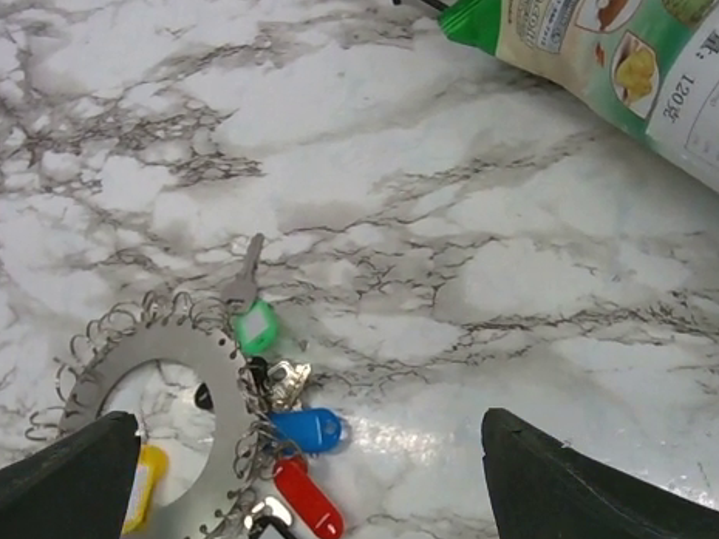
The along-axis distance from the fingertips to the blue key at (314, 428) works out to 8.5 centimetres.
